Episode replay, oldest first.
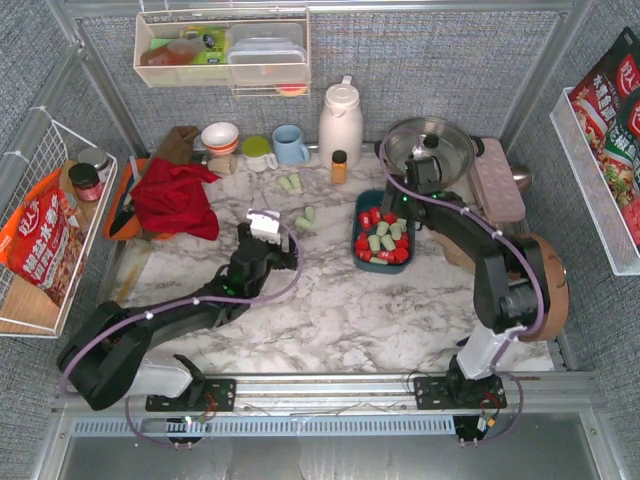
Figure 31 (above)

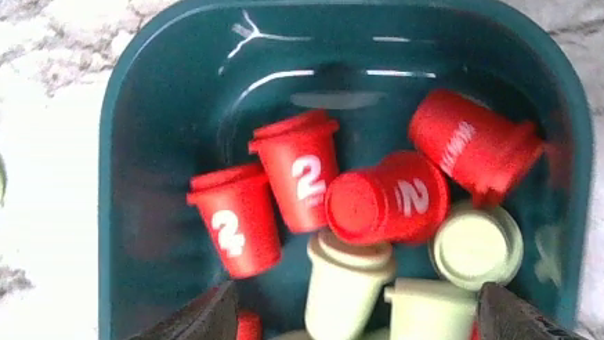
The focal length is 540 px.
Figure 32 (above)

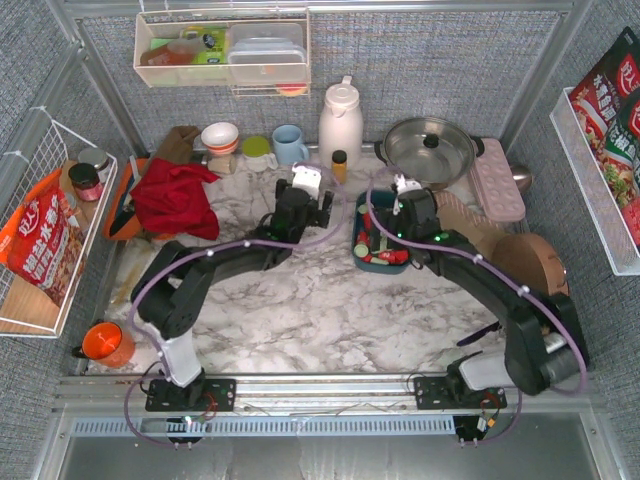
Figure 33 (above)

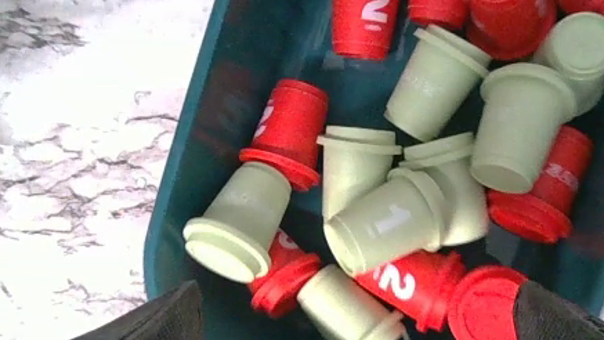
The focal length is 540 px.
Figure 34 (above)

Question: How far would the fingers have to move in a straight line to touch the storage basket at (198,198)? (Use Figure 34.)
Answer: 0.100 m

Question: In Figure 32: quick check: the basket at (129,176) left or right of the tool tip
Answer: Left

